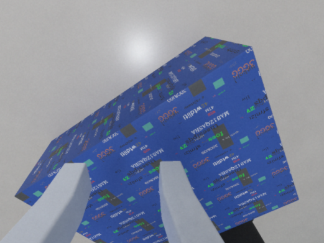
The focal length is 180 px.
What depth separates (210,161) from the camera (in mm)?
153

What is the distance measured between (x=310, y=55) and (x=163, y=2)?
171 millimetres

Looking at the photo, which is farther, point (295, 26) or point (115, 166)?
point (295, 26)

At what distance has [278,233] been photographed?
0.400 metres

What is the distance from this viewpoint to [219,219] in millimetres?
197

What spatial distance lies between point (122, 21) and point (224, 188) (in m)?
0.182

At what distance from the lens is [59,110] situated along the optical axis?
7.72 inches

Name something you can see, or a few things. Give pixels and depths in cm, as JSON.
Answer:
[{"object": "box", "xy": [184, 124], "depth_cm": 13.1}]

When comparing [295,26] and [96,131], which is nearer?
[96,131]

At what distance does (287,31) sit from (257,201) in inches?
6.94

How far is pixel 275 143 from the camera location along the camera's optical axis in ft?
0.500

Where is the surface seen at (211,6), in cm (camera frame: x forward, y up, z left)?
(17.1, 10.5, -4.5)

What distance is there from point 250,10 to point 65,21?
172 millimetres

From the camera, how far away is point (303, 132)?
263 millimetres

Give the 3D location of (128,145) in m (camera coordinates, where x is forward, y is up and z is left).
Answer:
(0.133, -0.018, 0.026)

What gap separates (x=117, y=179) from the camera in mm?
148

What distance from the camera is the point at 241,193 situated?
0.589ft
